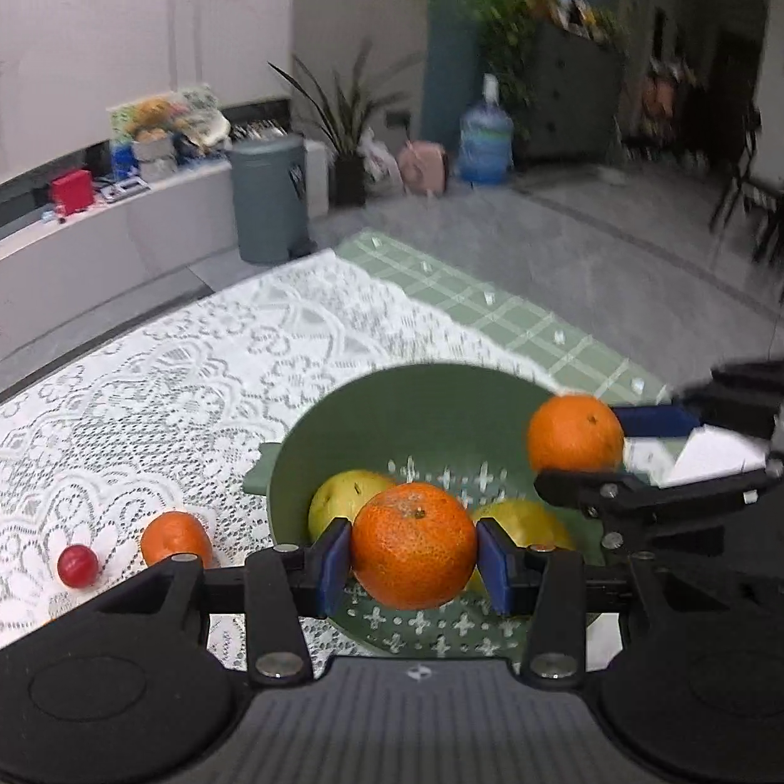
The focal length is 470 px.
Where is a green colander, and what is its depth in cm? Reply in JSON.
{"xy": [448, 427], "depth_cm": 32.8}
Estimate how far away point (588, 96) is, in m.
2.38
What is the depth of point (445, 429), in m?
0.33
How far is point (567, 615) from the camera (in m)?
0.08
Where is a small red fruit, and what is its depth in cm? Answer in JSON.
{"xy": [77, 563], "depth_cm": 23.7}
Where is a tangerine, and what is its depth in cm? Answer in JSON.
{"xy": [414, 549], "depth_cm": 13.8}
